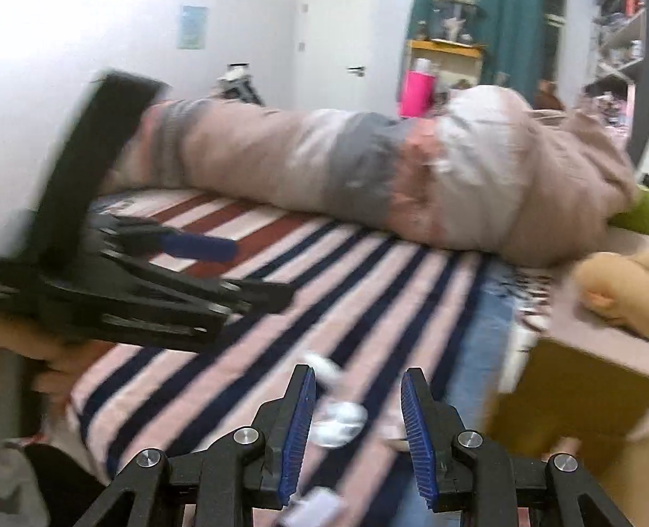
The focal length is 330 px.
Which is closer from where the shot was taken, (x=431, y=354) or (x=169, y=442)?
(x=169, y=442)

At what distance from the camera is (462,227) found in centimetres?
61.0

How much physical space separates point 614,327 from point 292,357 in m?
0.473

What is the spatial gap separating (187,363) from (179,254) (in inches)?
8.86

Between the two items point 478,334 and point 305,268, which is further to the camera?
point 305,268

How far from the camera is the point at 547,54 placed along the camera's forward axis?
190.3 centimetres

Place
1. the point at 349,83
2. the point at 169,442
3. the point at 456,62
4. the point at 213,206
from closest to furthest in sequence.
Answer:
the point at 169,442
the point at 213,206
the point at 456,62
the point at 349,83

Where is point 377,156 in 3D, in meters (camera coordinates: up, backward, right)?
(0.225, -0.652, 0.106)

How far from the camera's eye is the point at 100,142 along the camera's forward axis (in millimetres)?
97

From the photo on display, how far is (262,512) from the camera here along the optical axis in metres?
0.231

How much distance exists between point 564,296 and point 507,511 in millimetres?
596

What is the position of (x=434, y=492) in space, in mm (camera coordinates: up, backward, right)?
(-54, -61, 25)

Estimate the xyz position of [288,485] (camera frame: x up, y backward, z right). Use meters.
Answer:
(-0.054, -0.067, -0.010)

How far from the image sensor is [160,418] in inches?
12.14

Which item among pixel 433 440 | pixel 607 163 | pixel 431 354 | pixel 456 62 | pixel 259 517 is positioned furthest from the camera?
pixel 456 62

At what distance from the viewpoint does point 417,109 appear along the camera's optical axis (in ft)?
7.938

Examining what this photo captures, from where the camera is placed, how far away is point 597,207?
0.454 meters

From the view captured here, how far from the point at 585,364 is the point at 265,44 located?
357.2 cm

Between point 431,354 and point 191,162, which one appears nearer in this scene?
point 431,354

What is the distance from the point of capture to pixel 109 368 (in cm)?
35.8

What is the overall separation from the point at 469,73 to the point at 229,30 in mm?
2156

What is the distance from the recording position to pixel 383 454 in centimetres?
29.1

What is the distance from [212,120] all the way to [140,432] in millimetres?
746
